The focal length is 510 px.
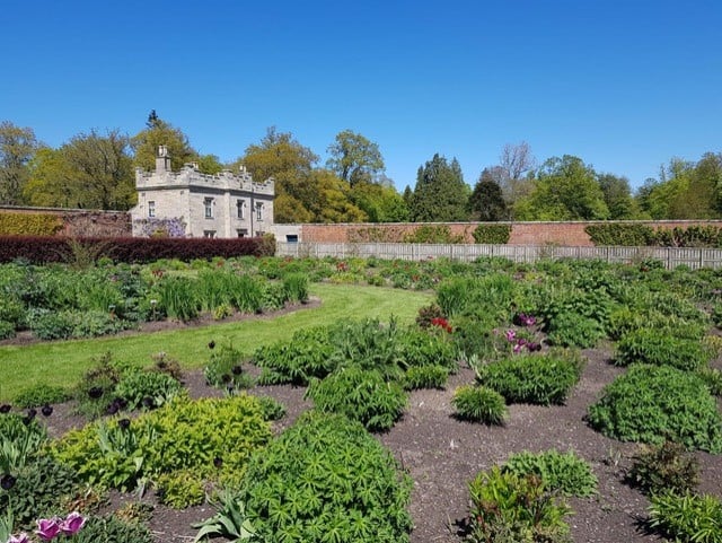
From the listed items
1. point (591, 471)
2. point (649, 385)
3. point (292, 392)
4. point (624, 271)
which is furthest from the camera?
point (624, 271)

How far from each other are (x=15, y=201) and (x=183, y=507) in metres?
58.8

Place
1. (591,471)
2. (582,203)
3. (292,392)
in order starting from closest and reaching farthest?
(591,471)
(292,392)
(582,203)

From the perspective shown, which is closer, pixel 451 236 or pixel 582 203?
pixel 451 236

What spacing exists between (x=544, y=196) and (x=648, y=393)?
165 ft

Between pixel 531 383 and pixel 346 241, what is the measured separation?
30.5 m

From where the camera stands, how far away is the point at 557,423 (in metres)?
4.79

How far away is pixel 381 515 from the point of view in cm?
264

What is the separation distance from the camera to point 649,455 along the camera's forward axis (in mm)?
3580

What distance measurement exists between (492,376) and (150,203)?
37.5m

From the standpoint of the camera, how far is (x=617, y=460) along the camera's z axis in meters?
4.04

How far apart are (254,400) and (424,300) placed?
9.33 meters

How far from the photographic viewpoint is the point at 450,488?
3.56 metres

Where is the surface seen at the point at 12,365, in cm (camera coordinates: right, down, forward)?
(-458, 123, 676)

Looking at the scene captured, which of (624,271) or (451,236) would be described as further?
(451,236)

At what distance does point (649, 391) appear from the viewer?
14.8 feet

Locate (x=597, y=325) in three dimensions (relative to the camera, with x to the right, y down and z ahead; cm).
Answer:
(355, 81, 772)

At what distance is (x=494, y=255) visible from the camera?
2439 centimetres

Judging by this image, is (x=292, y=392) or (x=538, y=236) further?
(x=538, y=236)

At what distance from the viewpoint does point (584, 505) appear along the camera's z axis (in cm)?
338

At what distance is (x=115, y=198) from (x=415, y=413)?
49451 mm

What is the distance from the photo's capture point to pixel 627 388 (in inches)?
180

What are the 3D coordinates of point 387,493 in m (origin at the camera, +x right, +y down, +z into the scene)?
(0.15, 1.22, 2.82)
